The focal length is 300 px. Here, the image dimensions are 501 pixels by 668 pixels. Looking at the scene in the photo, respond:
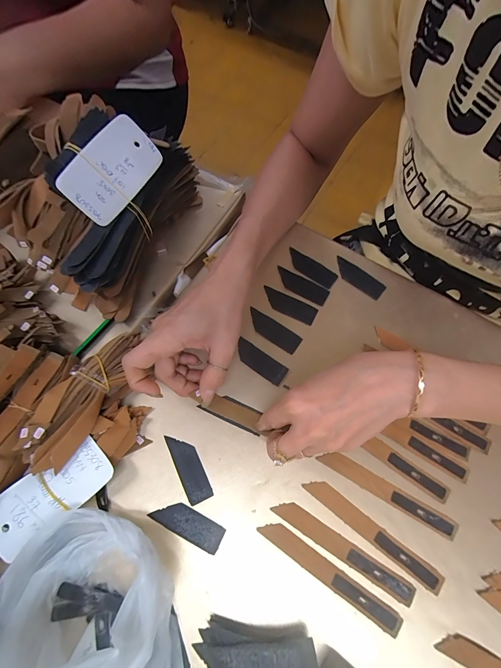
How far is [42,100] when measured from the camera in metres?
0.47

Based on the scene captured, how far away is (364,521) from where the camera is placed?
0.26 m

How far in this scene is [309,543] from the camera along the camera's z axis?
0.25 metres

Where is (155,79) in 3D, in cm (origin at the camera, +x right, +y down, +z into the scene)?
(-19.4, -51.3, 63.7)

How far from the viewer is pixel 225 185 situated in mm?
403

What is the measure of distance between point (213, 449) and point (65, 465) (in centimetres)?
12.7

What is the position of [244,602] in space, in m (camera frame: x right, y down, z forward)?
(-0.005, 0.222, 0.231)

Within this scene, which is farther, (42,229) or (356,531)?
(42,229)

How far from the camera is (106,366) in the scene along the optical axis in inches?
10.66

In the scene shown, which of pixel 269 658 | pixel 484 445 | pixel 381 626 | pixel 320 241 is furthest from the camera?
pixel 320 241

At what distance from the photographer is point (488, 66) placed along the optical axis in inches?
6.95

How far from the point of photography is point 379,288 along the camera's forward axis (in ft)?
1.15

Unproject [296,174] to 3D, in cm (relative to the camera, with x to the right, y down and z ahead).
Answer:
(4.8, -16.6, 33.0)

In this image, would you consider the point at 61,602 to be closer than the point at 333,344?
Yes

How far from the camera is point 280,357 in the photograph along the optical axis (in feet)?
1.03

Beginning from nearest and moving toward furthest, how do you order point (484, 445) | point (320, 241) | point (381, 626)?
point (381, 626)
point (484, 445)
point (320, 241)

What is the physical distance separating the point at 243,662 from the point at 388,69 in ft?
1.46

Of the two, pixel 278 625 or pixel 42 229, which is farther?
pixel 42 229

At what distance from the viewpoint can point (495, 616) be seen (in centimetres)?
23.3

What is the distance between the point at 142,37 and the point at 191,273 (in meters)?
0.44

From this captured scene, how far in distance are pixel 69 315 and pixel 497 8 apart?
1.242 ft

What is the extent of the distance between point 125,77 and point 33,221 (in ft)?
1.52

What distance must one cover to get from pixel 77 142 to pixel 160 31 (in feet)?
1.39
